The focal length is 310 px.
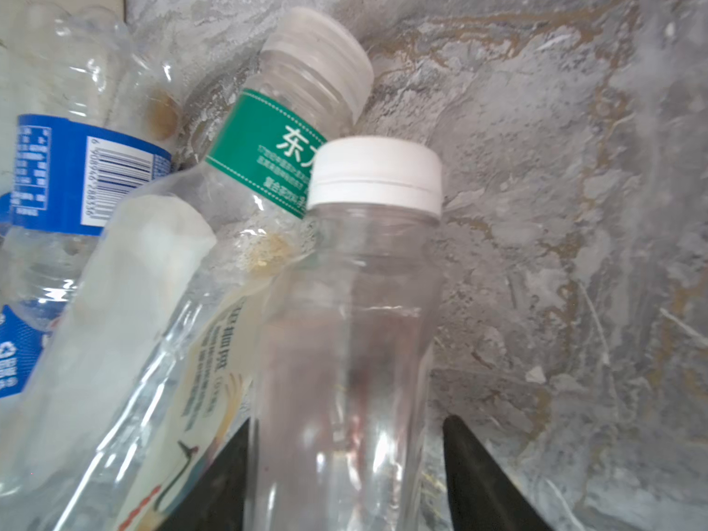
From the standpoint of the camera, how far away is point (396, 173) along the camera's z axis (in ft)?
0.252

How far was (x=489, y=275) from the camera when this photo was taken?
116mm

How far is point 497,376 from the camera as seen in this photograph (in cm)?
11.6

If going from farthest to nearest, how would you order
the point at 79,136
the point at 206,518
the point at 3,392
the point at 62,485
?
1. the point at 3,392
2. the point at 79,136
3. the point at 62,485
4. the point at 206,518

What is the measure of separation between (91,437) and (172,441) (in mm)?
22

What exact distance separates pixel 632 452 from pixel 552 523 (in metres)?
0.035

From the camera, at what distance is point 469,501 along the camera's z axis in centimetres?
7.8

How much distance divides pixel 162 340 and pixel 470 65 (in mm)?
137

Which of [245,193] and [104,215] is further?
[104,215]

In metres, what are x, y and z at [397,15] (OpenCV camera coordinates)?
(0.018, -0.098, 0.127)

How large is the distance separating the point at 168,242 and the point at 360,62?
0.271 feet

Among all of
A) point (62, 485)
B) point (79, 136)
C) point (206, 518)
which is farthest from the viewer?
point (79, 136)

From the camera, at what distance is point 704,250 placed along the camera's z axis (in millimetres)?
95

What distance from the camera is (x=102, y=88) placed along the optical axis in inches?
5.56

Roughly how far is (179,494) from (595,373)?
0.144m

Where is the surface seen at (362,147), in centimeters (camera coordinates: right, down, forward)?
(0.2, -2.8, 7.9)

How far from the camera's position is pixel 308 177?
10.4cm

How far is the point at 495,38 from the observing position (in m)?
0.114

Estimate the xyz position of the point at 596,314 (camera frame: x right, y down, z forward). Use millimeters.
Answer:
(81, 15, 105)

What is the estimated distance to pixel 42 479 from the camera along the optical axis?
94 millimetres

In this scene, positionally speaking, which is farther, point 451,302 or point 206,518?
point 451,302

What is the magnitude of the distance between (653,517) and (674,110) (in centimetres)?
11.9

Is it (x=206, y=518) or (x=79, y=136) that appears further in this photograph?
(x=79, y=136)
